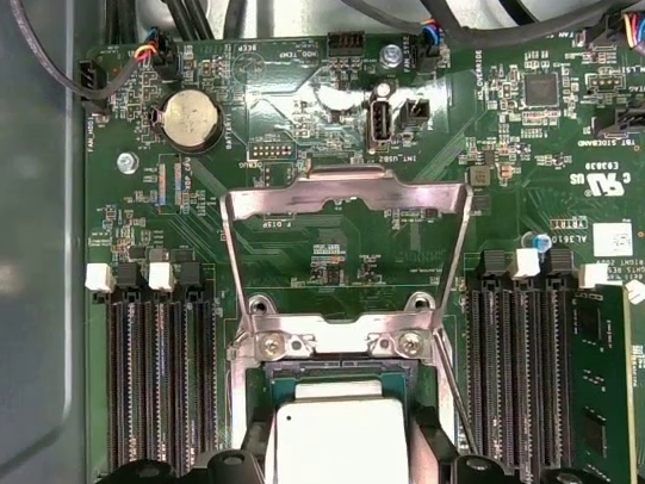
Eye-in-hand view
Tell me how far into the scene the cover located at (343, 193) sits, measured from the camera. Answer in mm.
162mm
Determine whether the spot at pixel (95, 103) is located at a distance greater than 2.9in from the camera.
yes
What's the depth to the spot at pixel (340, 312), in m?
0.164m
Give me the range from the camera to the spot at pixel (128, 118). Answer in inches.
6.5in
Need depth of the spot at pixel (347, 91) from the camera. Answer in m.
0.168m
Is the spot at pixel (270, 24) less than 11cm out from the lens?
no
